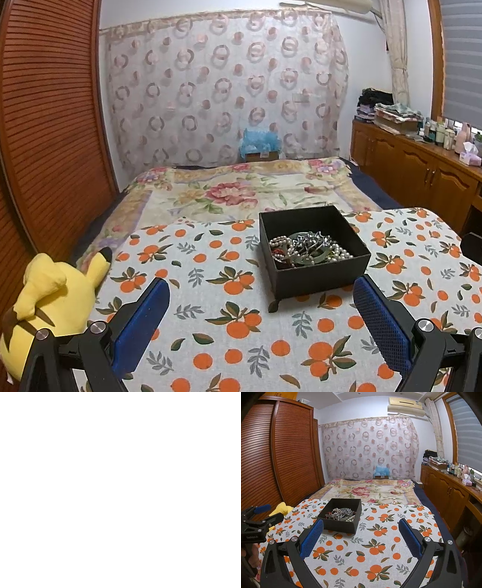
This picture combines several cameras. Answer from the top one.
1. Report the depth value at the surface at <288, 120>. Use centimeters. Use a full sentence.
From the viewpoint of this photo, the surface at <288, 120> is 210.2 centimetres away.
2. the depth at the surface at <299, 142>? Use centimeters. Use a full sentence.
The surface at <299, 142> is at a depth of 216.7 centimetres.
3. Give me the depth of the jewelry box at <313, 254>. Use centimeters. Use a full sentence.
The range from the camera to the jewelry box at <313, 254> is 32.5 centimetres.
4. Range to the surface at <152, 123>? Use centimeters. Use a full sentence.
The depth of the surface at <152, 123> is 200.2 centimetres.
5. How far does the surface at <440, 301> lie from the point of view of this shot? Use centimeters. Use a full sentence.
In camera coordinates, the surface at <440, 301> has a depth of 21.2 centimetres.
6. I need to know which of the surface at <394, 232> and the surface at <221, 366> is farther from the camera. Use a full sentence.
Of the surface at <394, 232> and the surface at <221, 366>, the more distant from the viewpoint is the surface at <394, 232>.
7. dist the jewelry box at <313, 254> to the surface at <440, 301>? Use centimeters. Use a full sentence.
The estimated distance from the surface at <440, 301> to the jewelry box at <313, 254> is 22.2 centimetres.
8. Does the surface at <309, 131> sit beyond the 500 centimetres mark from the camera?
No.
